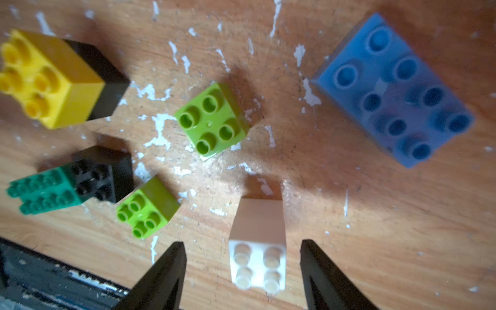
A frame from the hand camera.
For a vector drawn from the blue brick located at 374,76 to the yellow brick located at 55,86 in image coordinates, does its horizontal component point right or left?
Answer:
left
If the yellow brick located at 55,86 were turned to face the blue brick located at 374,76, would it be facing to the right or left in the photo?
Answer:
right
